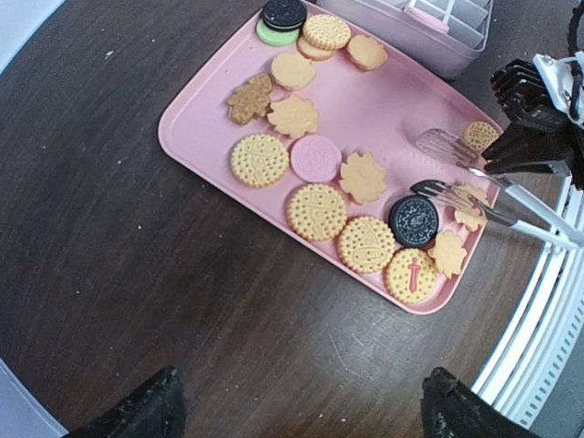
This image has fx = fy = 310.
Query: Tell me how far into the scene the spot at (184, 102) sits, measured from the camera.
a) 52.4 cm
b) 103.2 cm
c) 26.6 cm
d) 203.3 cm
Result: c
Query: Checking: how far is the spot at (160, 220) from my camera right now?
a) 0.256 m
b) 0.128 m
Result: a
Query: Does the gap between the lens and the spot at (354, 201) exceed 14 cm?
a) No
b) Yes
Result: b
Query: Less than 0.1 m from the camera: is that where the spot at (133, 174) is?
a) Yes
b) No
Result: b
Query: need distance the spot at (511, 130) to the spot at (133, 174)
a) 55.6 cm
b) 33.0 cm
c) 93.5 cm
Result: b
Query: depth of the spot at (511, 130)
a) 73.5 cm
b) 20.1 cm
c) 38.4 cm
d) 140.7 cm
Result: b
